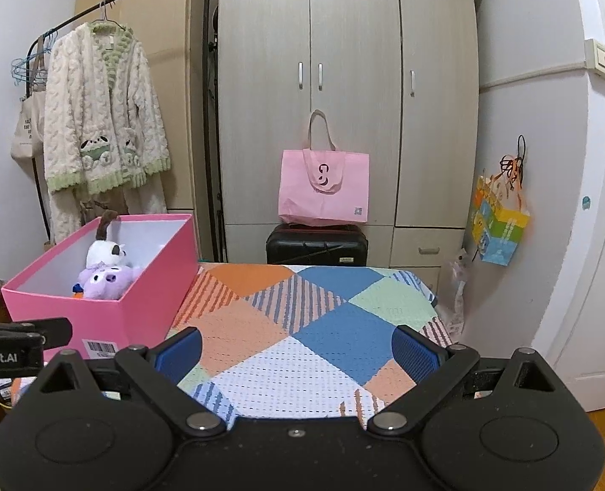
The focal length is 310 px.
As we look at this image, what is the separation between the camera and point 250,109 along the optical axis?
109.9 cm

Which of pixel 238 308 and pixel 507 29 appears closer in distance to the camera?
pixel 238 308

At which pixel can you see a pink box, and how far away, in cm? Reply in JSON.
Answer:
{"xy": [131, 310], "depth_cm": 28.7}

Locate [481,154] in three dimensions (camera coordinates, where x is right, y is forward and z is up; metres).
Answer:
(0.747, 1.126, 0.386)

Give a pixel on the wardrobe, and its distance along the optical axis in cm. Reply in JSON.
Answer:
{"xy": [342, 94], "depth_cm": 107.6}

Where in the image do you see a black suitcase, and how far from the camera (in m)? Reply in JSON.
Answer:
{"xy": [317, 246], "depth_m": 1.062}

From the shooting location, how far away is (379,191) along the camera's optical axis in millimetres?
1215

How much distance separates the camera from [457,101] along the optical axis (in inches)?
41.85

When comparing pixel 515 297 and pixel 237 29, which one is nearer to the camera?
pixel 515 297

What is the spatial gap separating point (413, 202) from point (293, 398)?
42.90 inches

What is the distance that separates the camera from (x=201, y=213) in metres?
1.42

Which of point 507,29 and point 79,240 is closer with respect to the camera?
point 79,240

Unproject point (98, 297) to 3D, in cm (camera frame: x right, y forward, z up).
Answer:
(-25.2, 32.8, -6.2)

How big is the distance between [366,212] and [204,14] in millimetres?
1129

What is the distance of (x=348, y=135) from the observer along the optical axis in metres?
1.13

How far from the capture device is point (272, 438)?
0.169 feet

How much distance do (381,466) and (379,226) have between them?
4.164 feet

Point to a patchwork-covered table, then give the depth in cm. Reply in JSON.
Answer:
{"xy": [300, 326], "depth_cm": 41.8}

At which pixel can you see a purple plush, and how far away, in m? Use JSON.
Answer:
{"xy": [105, 282], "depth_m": 0.345}

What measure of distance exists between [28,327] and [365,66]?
48.18 inches

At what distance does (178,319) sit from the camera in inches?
16.54

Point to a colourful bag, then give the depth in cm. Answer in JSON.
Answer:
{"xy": [499, 225], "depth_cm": 81.7}

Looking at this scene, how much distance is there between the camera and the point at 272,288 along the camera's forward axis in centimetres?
51.3
